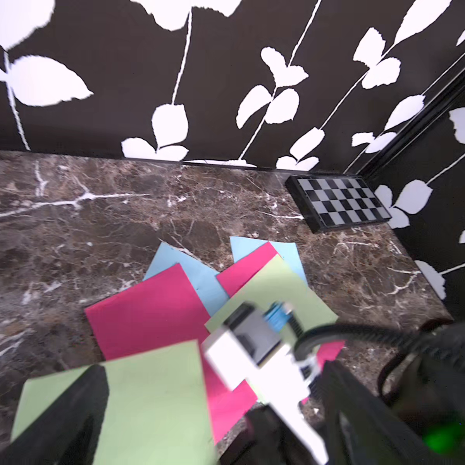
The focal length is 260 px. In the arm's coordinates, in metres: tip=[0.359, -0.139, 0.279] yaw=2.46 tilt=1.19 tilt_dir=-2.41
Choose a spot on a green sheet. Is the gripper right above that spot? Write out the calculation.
Green sheet: pixel (177, 434)
Spot straight below the gripper: (127, 428)
Offset right in the picture ≈ 0.019 m
Offset up in the picture ≈ -0.011 m
Picture right, in the arm's axes = (cos(yaw), sin(yaw)) = (cos(2.46), sin(2.46)) = (-0.777, 0.630)
Picture up, in the arm's axes = (-sin(yaw), cos(yaw)) = (-0.630, -0.777)
Move = offset right · picture right + offset up · picture up = 0.019 · (-0.777, 0.630) + (-0.011) · (-0.630, -0.777) = (-0.008, 0.021) m
Target = tip + move = (0.359, -0.139) + (-0.008, 0.021) = (0.351, -0.118) m
Distance to move = √((-0.008)² + 0.021²) = 0.022 m
Lined up (within 0.02 m)? 0.022 ≥ 0.02, so no
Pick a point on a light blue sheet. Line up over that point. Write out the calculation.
Light blue sheet: pixel (244, 246)
Spot straight below the gripper: (127, 428)
Offset right in the picture ≈ 0.165 m
Offset up in the picture ≈ 0.262 m
Picture right, in the arm's axes = (cos(yaw), sin(yaw)) = (cos(2.46), sin(2.46)) = (-0.777, 0.630)
Picture up, in the arm's axes = (-sin(yaw), cos(yaw)) = (-0.630, -0.777)
Move = offset right · picture right + offset up · picture up = 0.165 · (-0.777, 0.630) + 0.262 · (-0.630, -0.777) = (-0.293, -0.100) m
Target = tip + move = (0.359, -0.139) + (-0.293, -0.100) = (0.066, -0.239) m
Distance to move = √((-0.293)² + (-0.100)²) = 0.310 m
Lined up already (within 0.02 m)? 0.310 ≥ 0.02, so no
